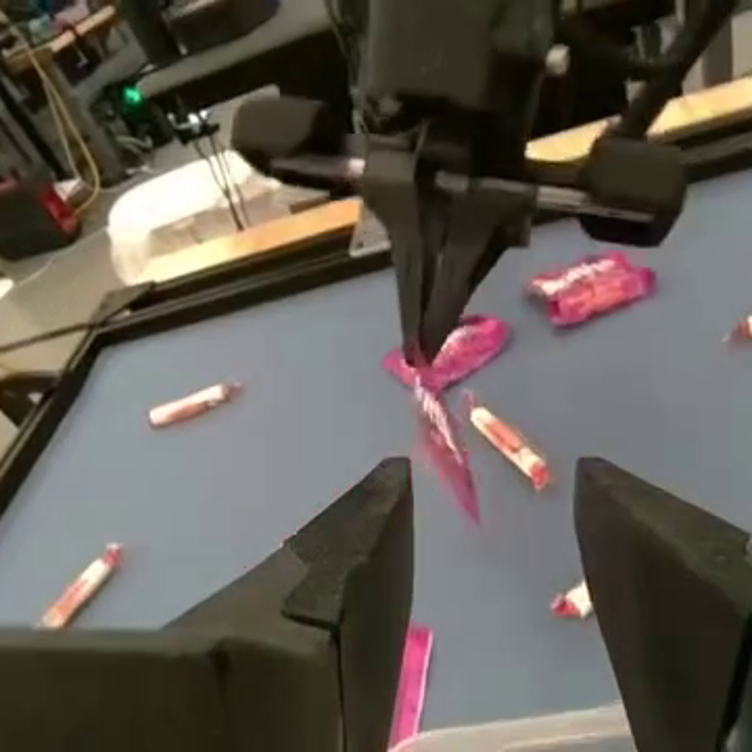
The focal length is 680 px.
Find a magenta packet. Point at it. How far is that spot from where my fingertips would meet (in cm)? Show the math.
Where the fingertips would meet: at (498, 500), depth ~ 11.0 cm
Magenta packet: at (581, 291), depth ~ 48.3 cm
Forward = object depth - fingertip depth = 48.3 - 11.0 = 37.3 cm
Right of the fingertips ~ 9.4 cm
Down from the fingertips ~ -8.4 cm
Straight-line distance = sqrt(forward**2 + right**2 + down**2) = sqrt(37.3**2 + 9.4**2 + (-8.4)**2) = 39.4 cm
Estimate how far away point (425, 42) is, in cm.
22.1
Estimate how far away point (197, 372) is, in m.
0.588
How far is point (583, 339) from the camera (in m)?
0.456
